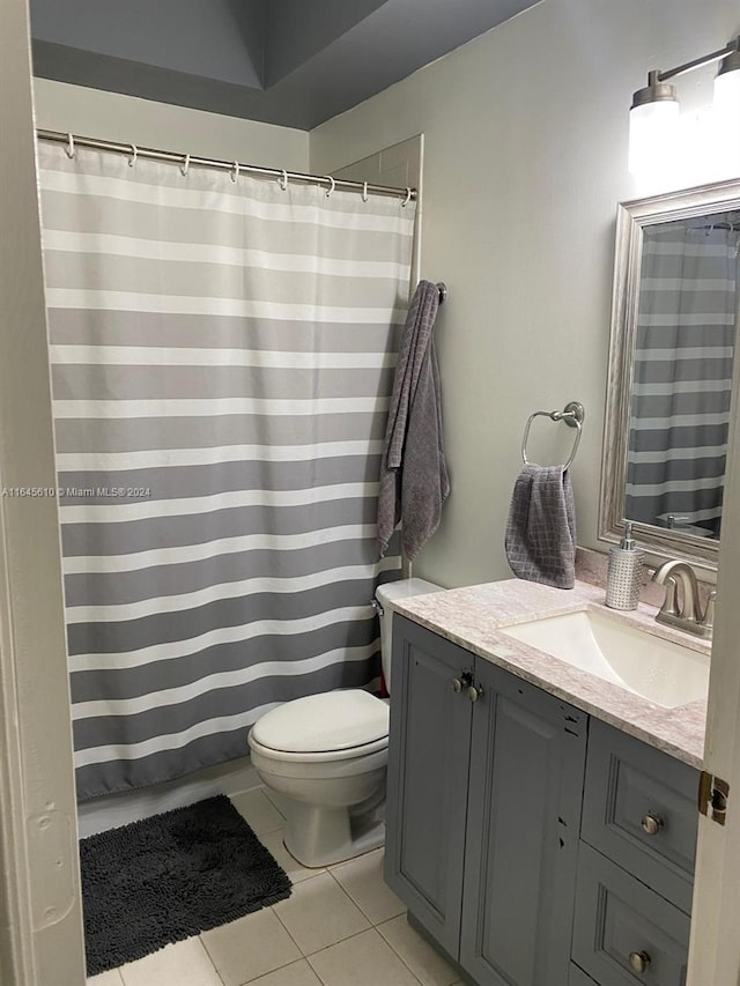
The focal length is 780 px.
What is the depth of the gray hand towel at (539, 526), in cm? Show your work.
Opposite edges: (542, 466), (539, 583)
Physical span ≈ 30.1 cm
Span in pixels = √((542 - 539)² + (583 - 466)²) = 117 px
Depth = focal length × physical span / span in pixels = 780 × 30.1 / 117 = 200.7 cm
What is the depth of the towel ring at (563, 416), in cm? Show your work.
Opposite edges: (567, 403), (567, 471)
Physical span ≈ 17.4 cm
Span in pixels = 471 - 403 = 68 px
Depth = focal length × physical span / span in pixels = 780 × 17.4 / 68 = 199.6 cm
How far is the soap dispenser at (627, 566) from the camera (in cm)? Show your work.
Opposite edges: (629, 521), (620, 611)
Physical span ≈ 20.9 cm
Span in pixels = √((629 - 620)² + (611 - 521)²) = 90 px
Depth = focal length × physical span / span in pixels = 780 × 20.9 / 90 = 181.1 cm
